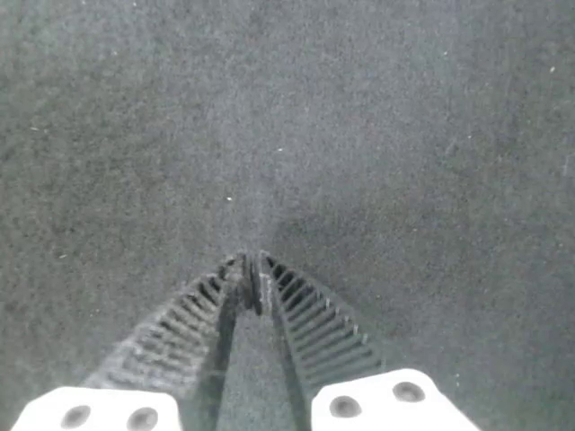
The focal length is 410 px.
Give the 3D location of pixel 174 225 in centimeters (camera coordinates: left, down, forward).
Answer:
(3.9, 0.6, 14.6)

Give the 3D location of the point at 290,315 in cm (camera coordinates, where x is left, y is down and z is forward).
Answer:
(-0.2, 2.7, 10.3)

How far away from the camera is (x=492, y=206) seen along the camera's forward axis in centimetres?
14.5

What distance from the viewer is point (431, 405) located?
73mm

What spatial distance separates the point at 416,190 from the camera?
0.14 metres

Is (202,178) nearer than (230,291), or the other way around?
(230,291)

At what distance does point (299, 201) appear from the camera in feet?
0.48

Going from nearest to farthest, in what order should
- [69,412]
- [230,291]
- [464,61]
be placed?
[69,412] → [230,291] → [464,61]

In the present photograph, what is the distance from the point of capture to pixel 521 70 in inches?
5.59

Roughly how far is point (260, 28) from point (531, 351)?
0.495 ft

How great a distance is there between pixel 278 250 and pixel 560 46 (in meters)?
0.12

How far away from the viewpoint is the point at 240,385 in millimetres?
148

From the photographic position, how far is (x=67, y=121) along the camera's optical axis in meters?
0.14

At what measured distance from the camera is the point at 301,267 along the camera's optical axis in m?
0.15

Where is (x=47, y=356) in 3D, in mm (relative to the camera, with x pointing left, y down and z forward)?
(86, 54, 150)

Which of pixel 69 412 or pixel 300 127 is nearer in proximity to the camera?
pixel 69 412

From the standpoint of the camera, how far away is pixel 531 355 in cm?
14.8

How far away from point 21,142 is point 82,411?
11.0cm

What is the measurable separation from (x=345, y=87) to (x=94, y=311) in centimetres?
12.0

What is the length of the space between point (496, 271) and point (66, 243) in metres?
0.15

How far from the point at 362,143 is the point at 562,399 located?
12.0 centimetres

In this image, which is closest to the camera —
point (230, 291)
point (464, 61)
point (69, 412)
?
point (69, 412)

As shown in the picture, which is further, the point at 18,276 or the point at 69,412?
the point at 18,276
